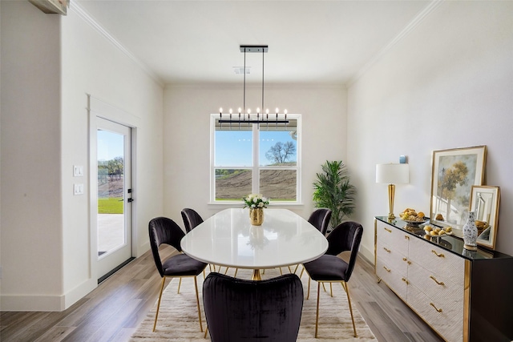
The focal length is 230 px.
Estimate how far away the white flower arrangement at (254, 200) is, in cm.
232.6
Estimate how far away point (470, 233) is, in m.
1.61
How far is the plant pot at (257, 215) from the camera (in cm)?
235.0
